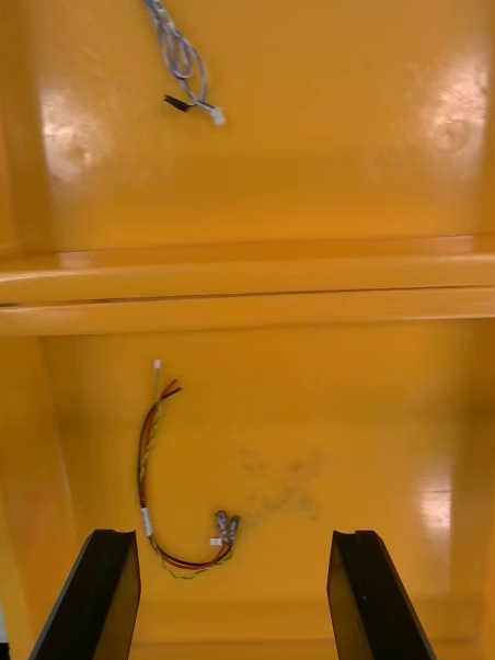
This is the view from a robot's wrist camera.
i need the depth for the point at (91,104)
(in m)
Its depth is about 0.238 m.
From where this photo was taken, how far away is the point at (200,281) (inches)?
Roughly 7.8 in from the viewpoint.
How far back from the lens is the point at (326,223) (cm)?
Roughly 25.5 cm.
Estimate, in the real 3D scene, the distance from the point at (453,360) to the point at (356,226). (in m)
Roughly 0.106 m in a straight line.
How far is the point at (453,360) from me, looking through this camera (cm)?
I'd say 27.7 cm.
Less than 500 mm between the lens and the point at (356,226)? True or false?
True.
